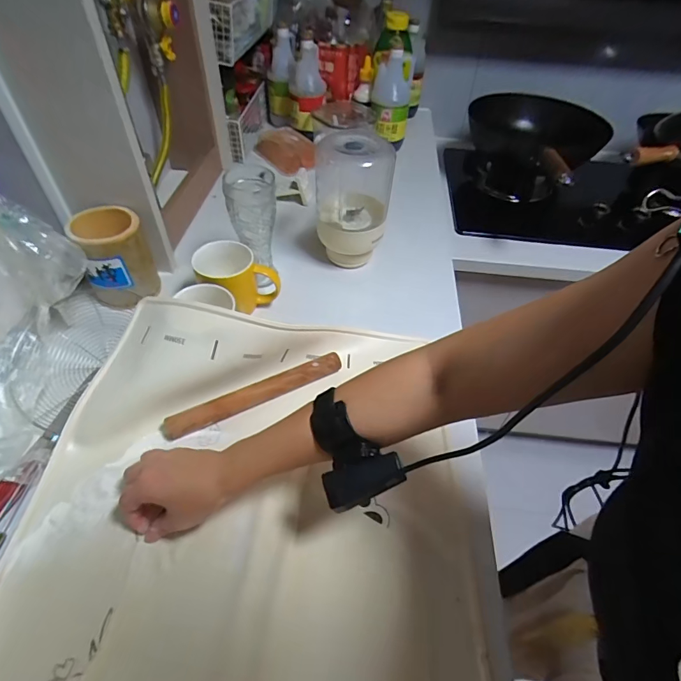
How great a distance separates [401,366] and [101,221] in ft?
1.691

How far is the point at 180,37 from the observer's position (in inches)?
27.60

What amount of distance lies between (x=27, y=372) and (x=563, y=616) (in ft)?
2.119

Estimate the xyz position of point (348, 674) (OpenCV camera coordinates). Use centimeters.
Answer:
(0.7, 28.1, 34.6)

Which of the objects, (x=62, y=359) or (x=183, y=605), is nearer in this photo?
(x=183, y=605)

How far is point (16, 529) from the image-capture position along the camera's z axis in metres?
0.407

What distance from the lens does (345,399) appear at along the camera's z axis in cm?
36.2

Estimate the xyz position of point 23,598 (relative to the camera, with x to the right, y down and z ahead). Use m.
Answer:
(-0.291, 0.236, 0.377)

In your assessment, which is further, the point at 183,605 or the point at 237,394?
the point at 237,394

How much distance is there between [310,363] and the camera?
53.5 cm

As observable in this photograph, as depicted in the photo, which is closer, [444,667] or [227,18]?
[444,667]

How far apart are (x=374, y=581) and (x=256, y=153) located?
0.920 m

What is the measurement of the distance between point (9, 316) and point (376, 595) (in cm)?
53.0

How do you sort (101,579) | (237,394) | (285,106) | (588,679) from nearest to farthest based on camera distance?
(588,679) < (101,579) < (237,394) < (285,106)

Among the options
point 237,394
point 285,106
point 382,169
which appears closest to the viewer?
point 237,394

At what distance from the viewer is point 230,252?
595 millimetres

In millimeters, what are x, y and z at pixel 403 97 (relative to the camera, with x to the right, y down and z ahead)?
(160, -619, 1047)

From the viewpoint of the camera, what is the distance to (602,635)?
34.9cm

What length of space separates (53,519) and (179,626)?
17.8 centimetres

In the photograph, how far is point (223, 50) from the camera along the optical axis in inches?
30.45

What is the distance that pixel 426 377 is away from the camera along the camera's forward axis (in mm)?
339

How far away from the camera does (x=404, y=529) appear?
1.404 ft

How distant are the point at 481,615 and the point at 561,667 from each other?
9.1 centimetres
